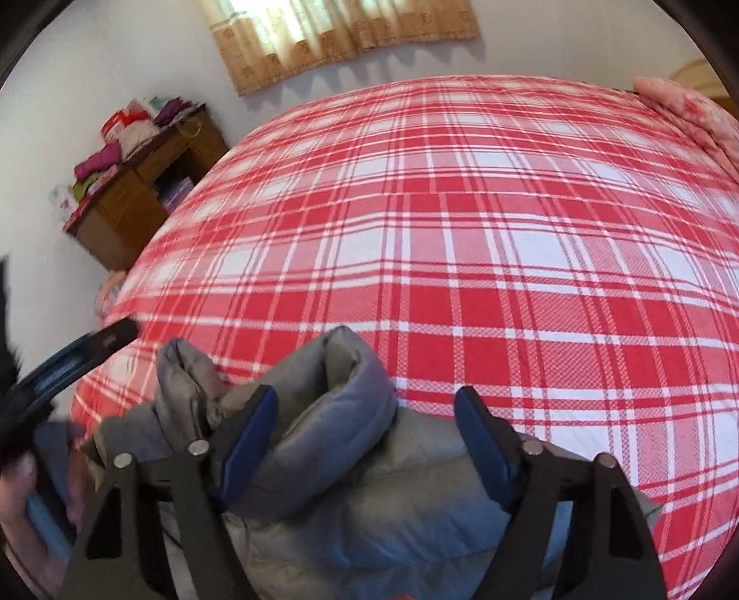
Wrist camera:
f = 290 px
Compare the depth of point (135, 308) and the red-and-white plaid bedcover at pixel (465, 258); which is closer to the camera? red-and-white plaid bedcover at pixel (465, 258)
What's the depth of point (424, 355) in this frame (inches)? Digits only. 7.8
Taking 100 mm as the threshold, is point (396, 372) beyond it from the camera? Yes
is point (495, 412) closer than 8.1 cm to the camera No
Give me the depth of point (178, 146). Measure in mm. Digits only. 1324
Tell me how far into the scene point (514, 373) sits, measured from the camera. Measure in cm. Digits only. 17.2
